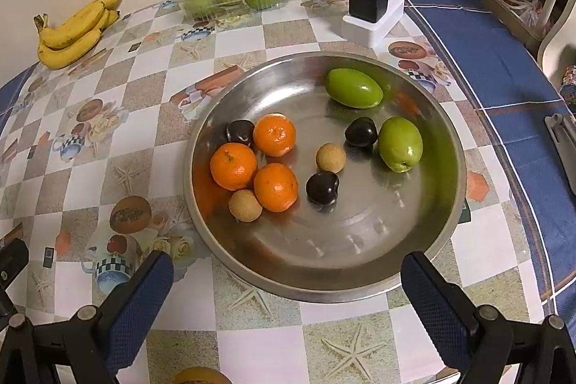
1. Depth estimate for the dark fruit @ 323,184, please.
8.6 inches
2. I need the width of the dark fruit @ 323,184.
1.0 inches
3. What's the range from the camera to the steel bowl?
8.4 inches
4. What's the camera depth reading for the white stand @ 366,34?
11.9 inches
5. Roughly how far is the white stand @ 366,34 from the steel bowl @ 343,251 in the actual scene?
10.0 inches
